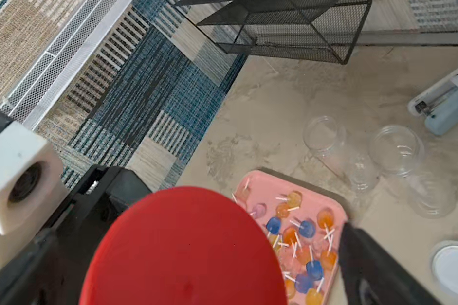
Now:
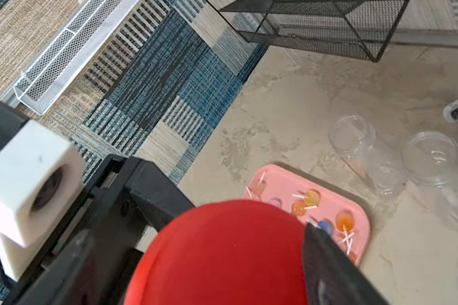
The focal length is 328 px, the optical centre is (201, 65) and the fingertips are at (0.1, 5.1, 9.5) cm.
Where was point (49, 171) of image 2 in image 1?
[26, 165]
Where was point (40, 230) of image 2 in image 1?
[18, 222]
